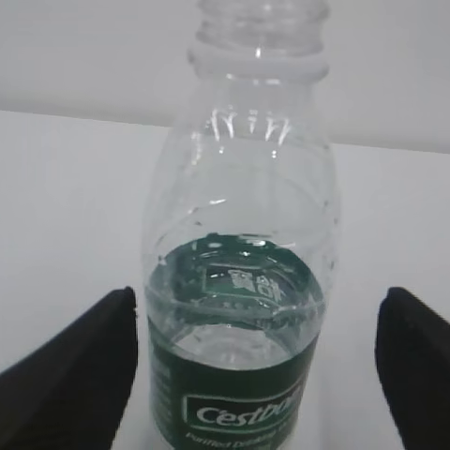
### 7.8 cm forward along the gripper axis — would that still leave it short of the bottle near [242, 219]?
yes

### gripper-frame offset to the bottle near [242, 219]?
0.6 cm to the left / 6.4 cm down / 18.4 cm forward

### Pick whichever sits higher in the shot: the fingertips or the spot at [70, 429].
the fingertips

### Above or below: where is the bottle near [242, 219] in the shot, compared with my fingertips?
above

